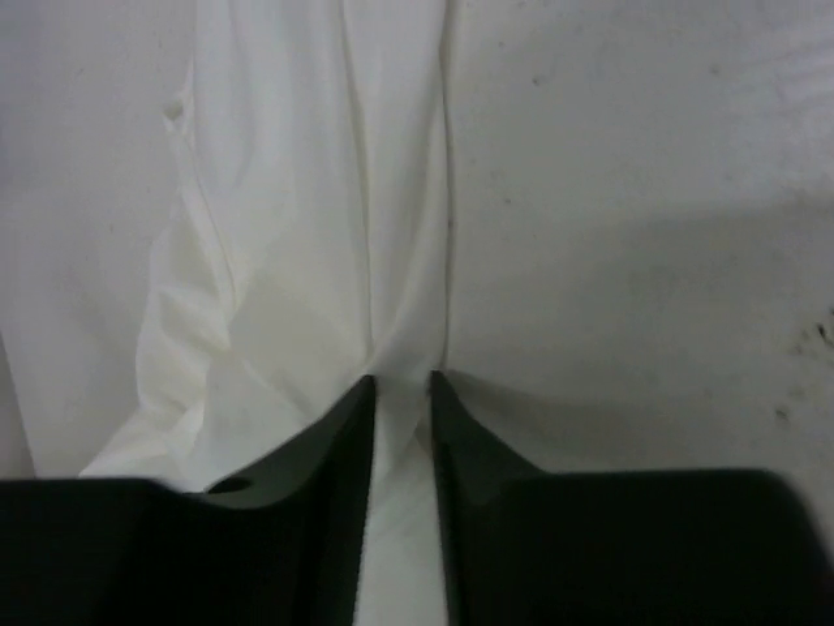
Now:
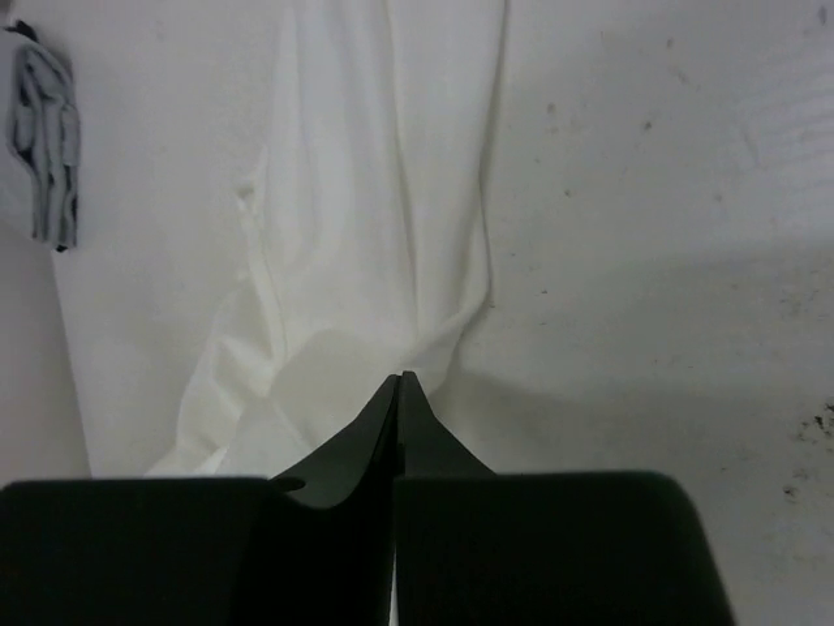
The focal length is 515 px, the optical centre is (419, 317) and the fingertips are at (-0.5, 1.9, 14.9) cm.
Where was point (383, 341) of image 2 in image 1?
[336, 281]
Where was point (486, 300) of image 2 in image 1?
[444, 218]
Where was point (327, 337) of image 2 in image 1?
[276, 273]
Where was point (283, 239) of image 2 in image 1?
[215, 160]
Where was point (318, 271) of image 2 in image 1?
[253, 195]
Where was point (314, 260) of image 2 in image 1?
[249, 182]
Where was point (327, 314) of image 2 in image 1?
[272, 245]
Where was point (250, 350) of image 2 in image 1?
[195, 294]
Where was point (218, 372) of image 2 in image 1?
[167, 325]
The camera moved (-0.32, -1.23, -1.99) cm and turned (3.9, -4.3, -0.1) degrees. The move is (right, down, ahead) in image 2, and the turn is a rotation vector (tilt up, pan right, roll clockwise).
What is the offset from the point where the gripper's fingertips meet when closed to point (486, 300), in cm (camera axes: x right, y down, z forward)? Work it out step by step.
In image 1: (444, 218)
Lens distortion: small
With the camera's turn undone = (444, 218) rotated by (-3.9, 4.3, 0.1) degrees = (483, 254)
Parallax in y = 254 - 300 = -46 px
Pixels from centre = 254 - 317 = -63 px
Depth = (focal length · move down - pixels from centre · move ahead) / parallax = (515 · (-1.23) - (-63) · (-1.99)) / (-46) = (-633.45 - 125.37) / (-46) = -758.82 / (-46) = 16.5 cm
Right of the camera = (x - centre x) · depth / focal length = (486 - 419) · 16.5 / 515 = 2.1 cm
Down from the camera = (y - centre y) · depth / focal length = (300 - 317) · 16.5 / 515 = -0.5 cm
From the fingertips = (right, down, depth) - fingertips = (2.1, -0.5, 16.5) - (-0.5, 1.9, 14.9) = (2.6, -2.4, 1.6) cm
Would closing now pinch that exact spot? no
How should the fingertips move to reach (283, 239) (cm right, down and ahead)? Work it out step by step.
In image 1: (215, 160)
Lens distortion: small
With the camera's turn undone = (215, 160) rotated by (-3.9, 4.3, 0.1) degrees = (262, 201)
Parallax in y = 201 - 239 = -38 px
Pixels from centre = 201 - 317 = -116 px
Depth = (focal length · move down - pixels from centre · move ahead) / parallax = (515 · (-1.23) - (-116) · (-1.99)) / (-38) = (-633.45 - 230.84) / (-38) = -864.29 / (-38) = 22.7 cm
Right of the camera = (x - centre x) · depth / focal length = (283 - 419) · 22.7 / 515 = -6.0 cm
Down from the camera = (y - centre y) · depth / focal length = (239 - 317) · 22.7 / 515 = -3.4 cm
From the fingertips = (right, down, depth) - fingertips = (-6.0, -3.4, 22.7) - (-0.5, 1.9, 14.9) = (-5.5, -5.3, 7.8) cm
Would closing now pinch that exact spot? no
